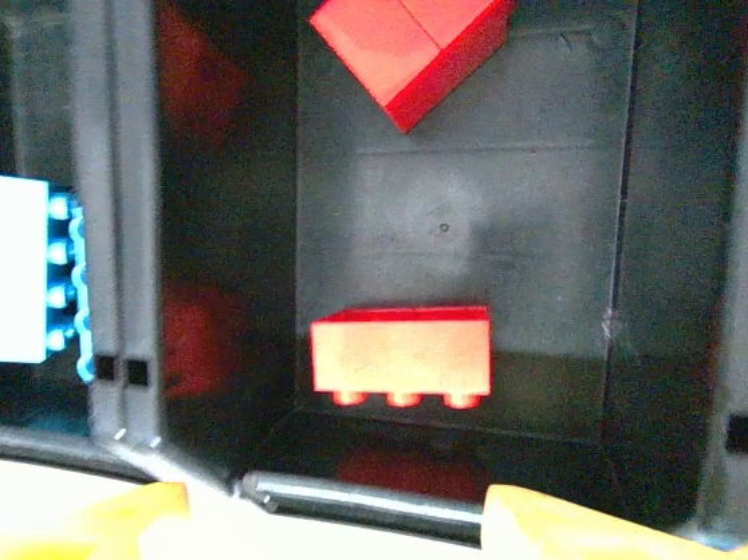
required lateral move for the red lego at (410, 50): right
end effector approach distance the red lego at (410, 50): 3.0 inches
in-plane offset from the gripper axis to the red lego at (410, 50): right: 0.7 inches / up: 2.9 inches
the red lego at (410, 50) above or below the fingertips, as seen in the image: above
